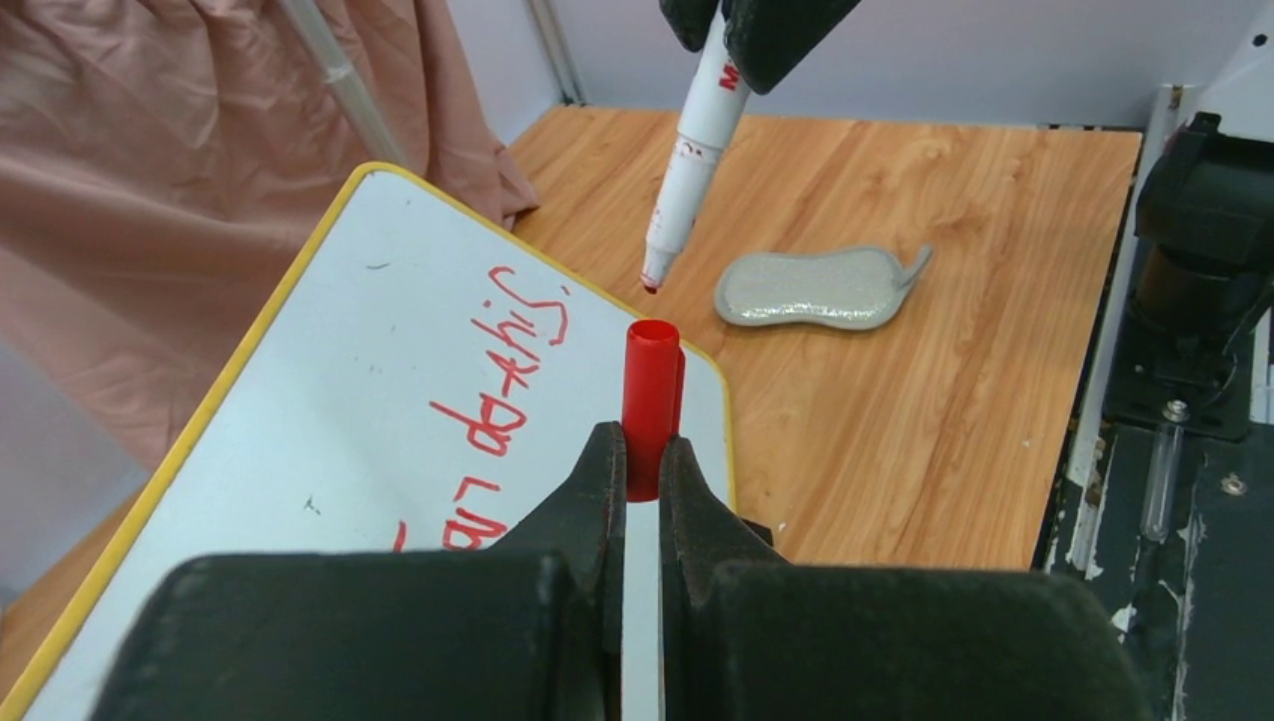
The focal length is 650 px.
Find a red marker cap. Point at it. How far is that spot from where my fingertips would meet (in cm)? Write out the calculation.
Where the fingertips would meet: pixel (645, 448), depth ≈ 14.9 cm
Red marker cap: pixel (652, 359), depth ≈ 13.1 cm
Forward = object depth − fingertip depth = 13.1 − 14.9 = -1.8 cm
Right of the fingertips ≈ 0.2 cm
Down from the fingertips ≈ -2.0 cm
Total distance = √(forward² + right² + down²) = √((-1.8)² + 0.2² + (-2.0)²) = 2.7 cm
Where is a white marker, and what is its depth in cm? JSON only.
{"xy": [718, 89], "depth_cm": 10.6}
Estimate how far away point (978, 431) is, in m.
0.425
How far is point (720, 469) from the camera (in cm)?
41.7
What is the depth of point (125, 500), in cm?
61.7
